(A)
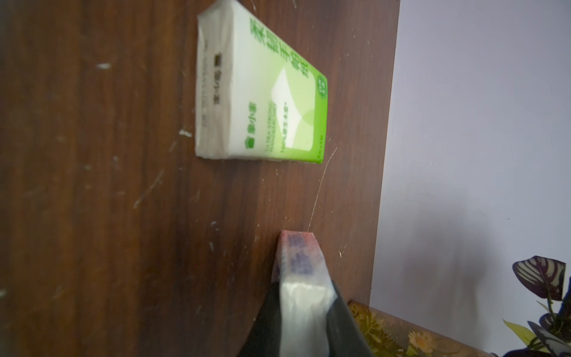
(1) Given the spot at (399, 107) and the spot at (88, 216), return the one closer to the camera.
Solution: spot at (88, 216)
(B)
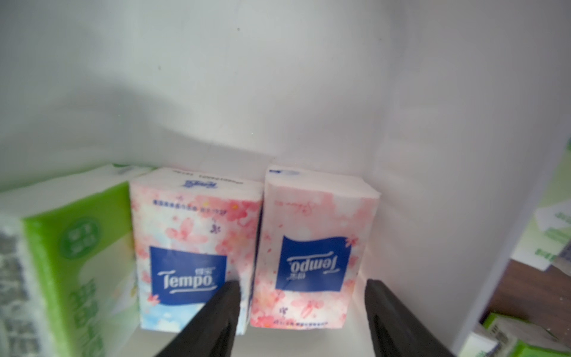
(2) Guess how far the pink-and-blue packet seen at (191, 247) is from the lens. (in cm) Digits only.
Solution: 8.3
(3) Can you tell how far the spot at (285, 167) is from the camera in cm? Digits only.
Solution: 11.0
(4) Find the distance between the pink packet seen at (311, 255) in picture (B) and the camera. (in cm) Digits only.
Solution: 8.8
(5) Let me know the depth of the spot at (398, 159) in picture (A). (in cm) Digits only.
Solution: 40.5
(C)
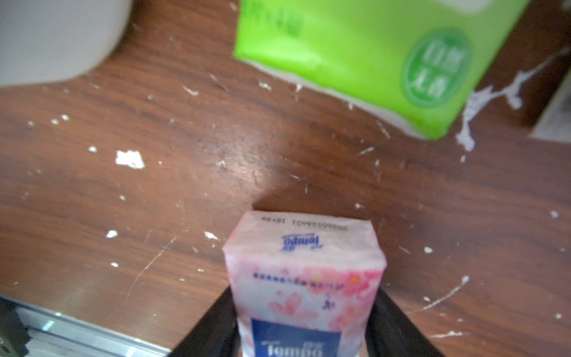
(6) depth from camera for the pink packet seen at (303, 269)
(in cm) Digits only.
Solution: 6.4
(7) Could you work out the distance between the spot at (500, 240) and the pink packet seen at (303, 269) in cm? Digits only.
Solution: 8.2
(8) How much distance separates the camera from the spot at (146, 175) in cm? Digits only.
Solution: 8.9
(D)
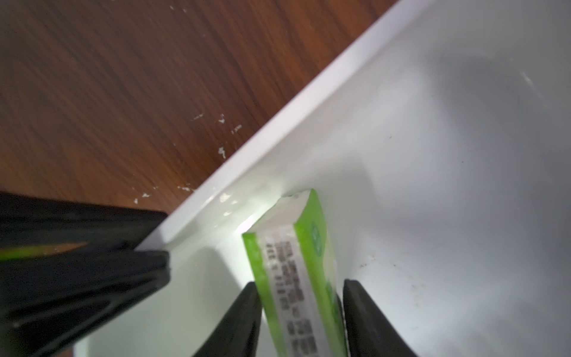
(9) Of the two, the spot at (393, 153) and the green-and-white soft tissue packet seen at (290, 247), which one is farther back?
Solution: spot at (393, 153)
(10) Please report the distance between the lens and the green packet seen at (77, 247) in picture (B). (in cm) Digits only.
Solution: 6.4
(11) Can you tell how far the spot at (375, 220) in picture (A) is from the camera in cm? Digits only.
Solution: 39.1
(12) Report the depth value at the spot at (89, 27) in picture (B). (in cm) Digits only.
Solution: 8.4
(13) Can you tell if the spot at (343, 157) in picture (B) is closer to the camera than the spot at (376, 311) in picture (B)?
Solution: Nope.
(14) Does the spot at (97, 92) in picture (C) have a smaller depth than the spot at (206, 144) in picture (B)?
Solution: Yep.
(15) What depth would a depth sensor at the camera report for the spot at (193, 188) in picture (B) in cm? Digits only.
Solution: 8.3
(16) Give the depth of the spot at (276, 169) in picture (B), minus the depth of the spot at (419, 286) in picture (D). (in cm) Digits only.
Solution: -2.1
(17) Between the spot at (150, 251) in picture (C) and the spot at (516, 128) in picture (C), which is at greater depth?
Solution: spot at (150, 251) in picture (C)
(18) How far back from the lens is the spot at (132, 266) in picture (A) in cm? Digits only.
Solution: 7.5
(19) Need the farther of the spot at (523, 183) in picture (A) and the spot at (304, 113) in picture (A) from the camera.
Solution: spot at (523, 183) in picture (A)
